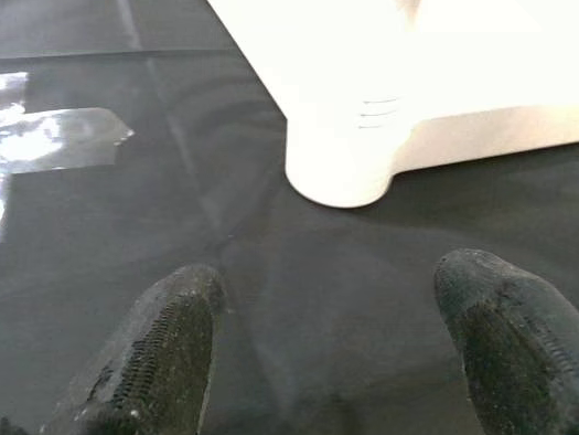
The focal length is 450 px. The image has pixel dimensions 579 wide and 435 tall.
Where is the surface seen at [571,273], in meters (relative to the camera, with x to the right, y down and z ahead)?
(0.145, 0.029, 0.224)

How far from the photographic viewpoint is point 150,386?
64 millimetres

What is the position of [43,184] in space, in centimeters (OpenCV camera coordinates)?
(-12.5, -1.6, 23.3)

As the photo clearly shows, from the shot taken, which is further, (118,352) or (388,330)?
(388,330)

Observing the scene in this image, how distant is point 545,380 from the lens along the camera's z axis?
6.2cm

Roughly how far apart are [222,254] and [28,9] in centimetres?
32.9

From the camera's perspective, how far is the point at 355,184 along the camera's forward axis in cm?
22.6

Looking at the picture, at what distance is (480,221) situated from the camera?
245 millimetres

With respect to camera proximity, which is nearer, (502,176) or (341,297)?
(341,297)

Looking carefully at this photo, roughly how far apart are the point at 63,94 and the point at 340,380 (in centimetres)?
25.4

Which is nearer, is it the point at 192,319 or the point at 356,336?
the point at 192,319

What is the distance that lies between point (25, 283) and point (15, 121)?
0.129 metres

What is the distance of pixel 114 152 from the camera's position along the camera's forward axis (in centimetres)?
25.9

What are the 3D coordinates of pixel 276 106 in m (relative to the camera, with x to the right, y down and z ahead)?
(-0.009, -0.075, 0.311)

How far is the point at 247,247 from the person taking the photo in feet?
0.707

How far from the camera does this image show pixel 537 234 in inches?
9.54

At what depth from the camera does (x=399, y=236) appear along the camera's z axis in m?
0.230

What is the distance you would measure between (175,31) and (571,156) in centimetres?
32.4

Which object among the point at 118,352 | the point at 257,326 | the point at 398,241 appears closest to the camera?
the point at 118,352

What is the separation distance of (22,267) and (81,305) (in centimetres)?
3.4

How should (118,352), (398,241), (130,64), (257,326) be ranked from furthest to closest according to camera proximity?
(130,64)
(398,241)
(257,326)
(118,352)

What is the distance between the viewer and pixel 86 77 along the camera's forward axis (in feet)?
1.046

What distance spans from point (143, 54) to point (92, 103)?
7.7 cm
